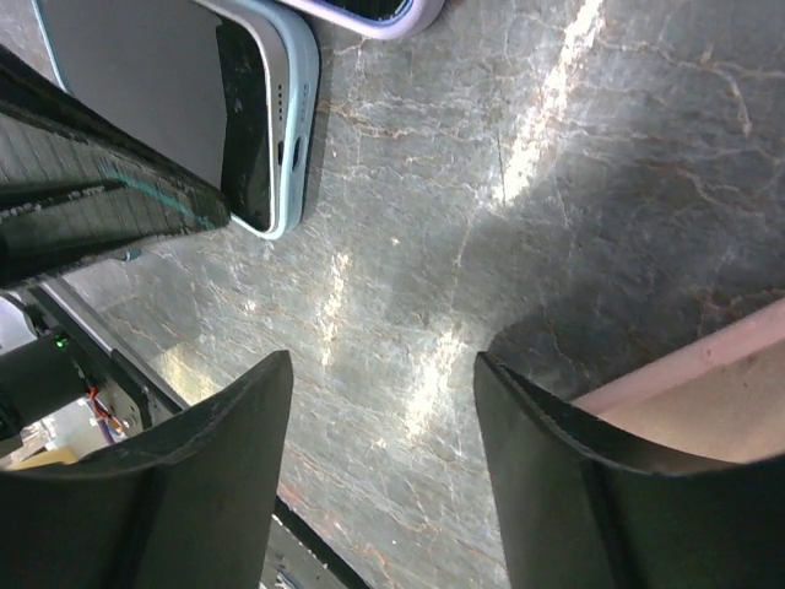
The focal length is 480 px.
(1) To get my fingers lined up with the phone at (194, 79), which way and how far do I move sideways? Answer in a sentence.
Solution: Relative to the jaws, the side-to-side position of the phone at (194, 79) is 63 millimetres to the left.
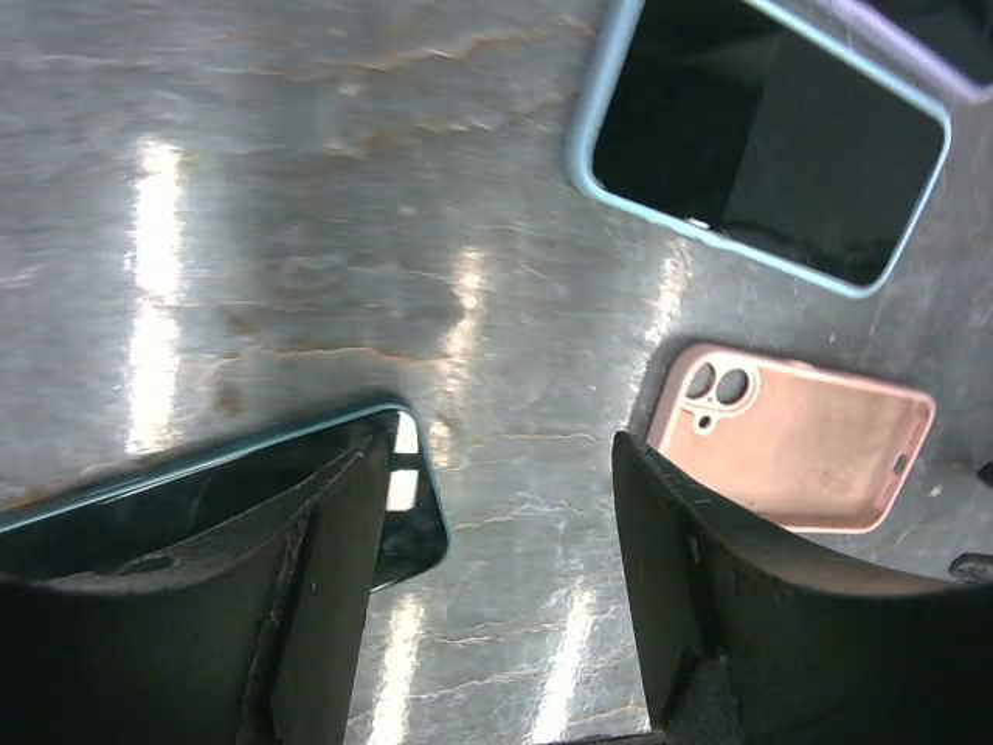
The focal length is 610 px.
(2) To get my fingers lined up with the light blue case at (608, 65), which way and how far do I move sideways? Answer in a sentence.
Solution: Relative to the jaws, the side-to-side position of the light blue case at (608, 65) is 33 millimetres to the right.
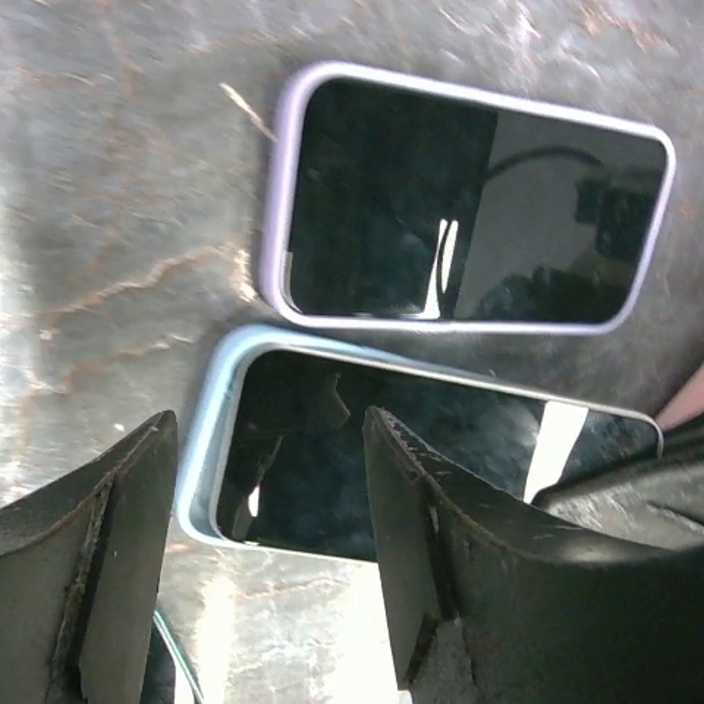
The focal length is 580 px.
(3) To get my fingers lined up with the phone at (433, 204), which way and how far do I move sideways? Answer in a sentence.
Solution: Relative to the jaws, the side-to-side position of the phone at (433, 204) is 51 millimetres to the right.
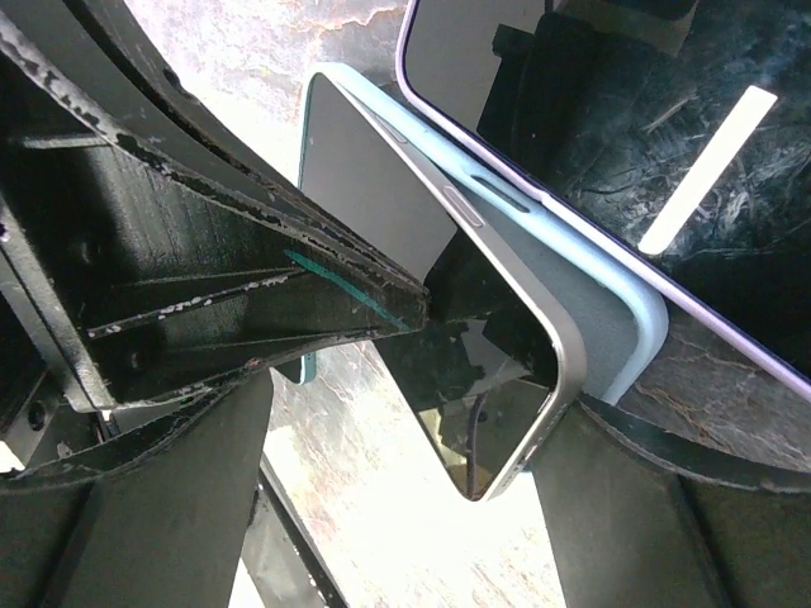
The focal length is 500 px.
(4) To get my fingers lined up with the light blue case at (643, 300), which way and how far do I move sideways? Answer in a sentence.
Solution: Relative to the jaws, the side-to-side position of the light blue case at (643, 300) is 53 millimetres to the right.
